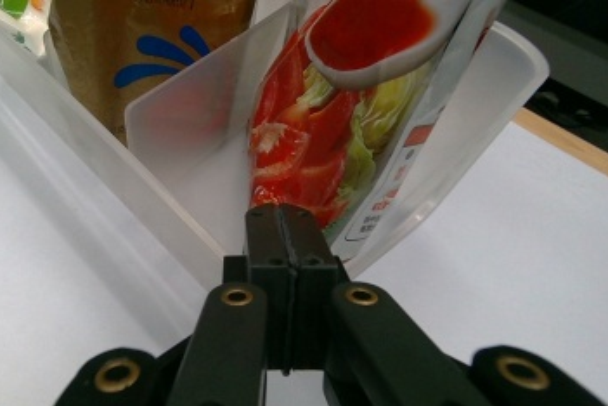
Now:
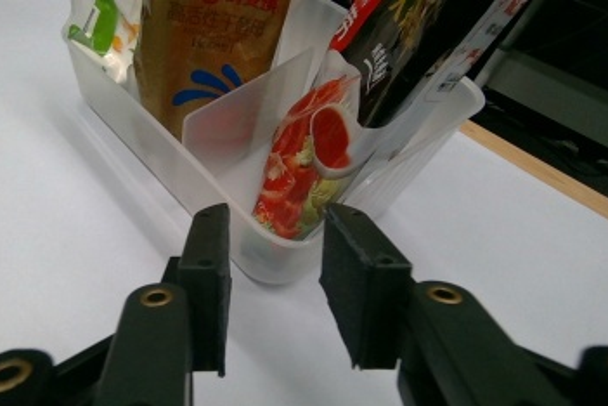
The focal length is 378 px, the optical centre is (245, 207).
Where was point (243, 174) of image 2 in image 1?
[218, 174]
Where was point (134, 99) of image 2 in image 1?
[57, 82]
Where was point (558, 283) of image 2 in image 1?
[601, 282]
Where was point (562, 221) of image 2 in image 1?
[595, 201]
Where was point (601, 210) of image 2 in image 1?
out of view
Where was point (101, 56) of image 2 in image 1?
[16, 18]
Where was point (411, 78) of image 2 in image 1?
moved
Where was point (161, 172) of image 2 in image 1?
[109, 179]
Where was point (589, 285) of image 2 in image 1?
out of view
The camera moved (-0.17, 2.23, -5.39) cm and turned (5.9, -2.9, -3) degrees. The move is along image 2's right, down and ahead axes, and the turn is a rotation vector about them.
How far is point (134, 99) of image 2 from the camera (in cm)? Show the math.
In image 1: (57, 82)
Lens distortion: small
Without the rotation = (57, 82) rotated by (-5.9, 2.9, 3) degrees = (91, 118)
Shift in x = 91 - 134 = -43 px
Pixels from centre = 91 - 245 = -154 px
Depth = (focal length * move right - pixels from centre * move ahead) / shift = (378 * (-0.17) - (-154) * (-5.39)) / (-43) = (-64.26 - 830.06) / (-43) = -894.32 / (-43) = 20.8 cm
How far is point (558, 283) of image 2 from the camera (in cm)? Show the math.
In image 1: (601, 282)
Lens distortion: small
Without the rotation = (601, 282) rotated by (-5.9, 2.9, 3) degrees = (645, 349)
Shift in x = 645 - 558 = 87 px
Pixels from centre = 645 - 245 = 400 px
Depth = (focal length * move right - pixels from centre * move ahead) / shift = (378 * (-0.17) - 400 * (-5.39)) / 87 = (-64.26 - (-2156)) / 87 = 2091.74 / 87 = 24.0 cm
